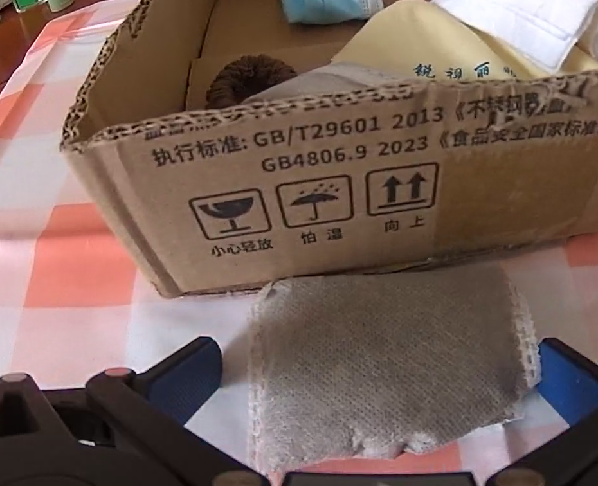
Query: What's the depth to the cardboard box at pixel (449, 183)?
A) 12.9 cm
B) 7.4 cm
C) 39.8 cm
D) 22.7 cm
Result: A
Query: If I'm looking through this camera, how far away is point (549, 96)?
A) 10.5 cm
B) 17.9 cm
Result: A
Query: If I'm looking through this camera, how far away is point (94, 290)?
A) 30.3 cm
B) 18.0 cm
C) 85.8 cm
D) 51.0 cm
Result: B
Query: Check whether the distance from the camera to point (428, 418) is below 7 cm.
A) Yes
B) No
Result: B
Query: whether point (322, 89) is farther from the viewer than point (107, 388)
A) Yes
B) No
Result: A
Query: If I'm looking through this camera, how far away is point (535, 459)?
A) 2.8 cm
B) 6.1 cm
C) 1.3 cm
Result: B
